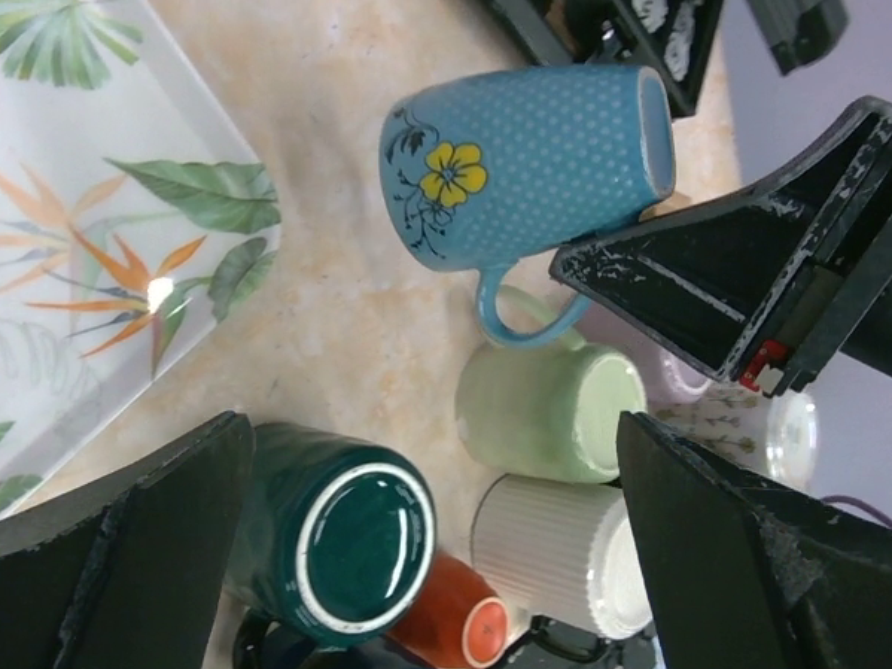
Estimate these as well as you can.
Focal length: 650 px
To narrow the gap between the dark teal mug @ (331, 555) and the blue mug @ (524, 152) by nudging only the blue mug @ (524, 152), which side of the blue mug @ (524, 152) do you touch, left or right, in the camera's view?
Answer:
right
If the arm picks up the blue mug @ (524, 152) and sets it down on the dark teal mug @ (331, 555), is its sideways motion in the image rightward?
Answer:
no
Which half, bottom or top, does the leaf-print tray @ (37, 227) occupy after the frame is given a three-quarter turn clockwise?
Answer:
bottom
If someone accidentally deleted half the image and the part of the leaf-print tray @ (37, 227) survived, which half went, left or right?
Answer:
right
